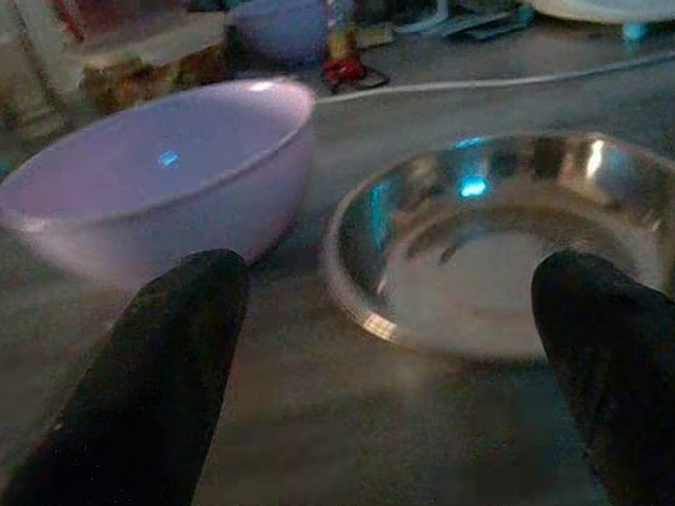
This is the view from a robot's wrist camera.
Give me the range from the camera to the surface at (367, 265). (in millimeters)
roughly 206 millimeters
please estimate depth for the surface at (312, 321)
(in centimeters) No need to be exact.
roughly 20 centimeters
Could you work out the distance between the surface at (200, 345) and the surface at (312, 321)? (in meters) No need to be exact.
roughly 0.12 meters
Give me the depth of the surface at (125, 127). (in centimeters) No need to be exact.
roughly 28 centimeters
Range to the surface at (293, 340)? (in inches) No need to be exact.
roughly 8 inches
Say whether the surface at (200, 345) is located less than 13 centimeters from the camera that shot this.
yep
